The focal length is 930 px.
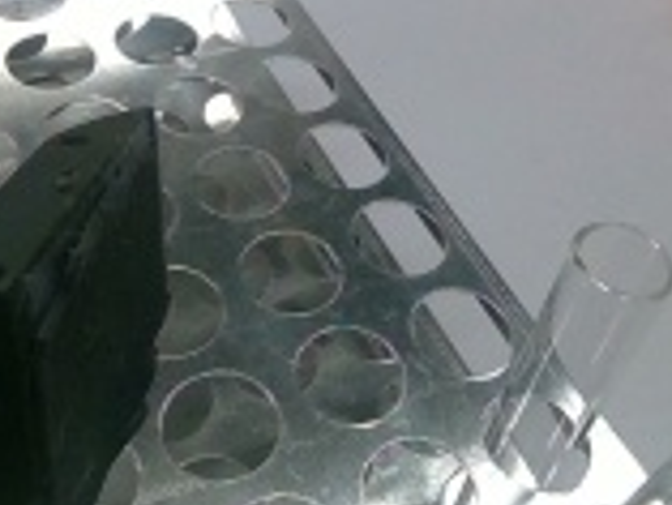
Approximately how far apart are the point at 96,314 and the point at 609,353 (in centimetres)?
8.6

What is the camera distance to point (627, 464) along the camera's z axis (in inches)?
6.21

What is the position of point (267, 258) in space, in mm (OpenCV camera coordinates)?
(-12, 1, 172)

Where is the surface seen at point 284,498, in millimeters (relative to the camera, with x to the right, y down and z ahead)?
(-8, 37, 144)

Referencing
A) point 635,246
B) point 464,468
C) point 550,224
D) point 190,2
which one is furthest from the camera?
point 550,224

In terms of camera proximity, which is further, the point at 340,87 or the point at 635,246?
the point at 340,87

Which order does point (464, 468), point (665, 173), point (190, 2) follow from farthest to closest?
point (665, 173) > point (190, 2) > point (464, 468)

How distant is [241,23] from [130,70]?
0.103 feet

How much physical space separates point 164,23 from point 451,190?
4.59 inches

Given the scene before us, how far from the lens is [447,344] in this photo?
0.17 meters

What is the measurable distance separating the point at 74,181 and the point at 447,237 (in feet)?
0.35

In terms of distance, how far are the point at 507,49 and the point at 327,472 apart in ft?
0.77

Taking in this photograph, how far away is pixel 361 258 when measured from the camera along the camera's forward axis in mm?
175

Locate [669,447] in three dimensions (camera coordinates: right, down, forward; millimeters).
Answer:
(87, 50, 245)

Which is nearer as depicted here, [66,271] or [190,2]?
[66,271]

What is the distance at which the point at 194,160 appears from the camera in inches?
7.25

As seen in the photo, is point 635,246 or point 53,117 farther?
point 53,117

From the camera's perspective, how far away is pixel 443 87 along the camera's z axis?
12.68 inches

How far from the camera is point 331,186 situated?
0.18 metres

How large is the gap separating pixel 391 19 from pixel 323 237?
187mm

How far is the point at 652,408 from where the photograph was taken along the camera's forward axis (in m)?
0.25

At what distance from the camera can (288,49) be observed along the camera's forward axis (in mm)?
210

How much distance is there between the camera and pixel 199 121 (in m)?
0.19
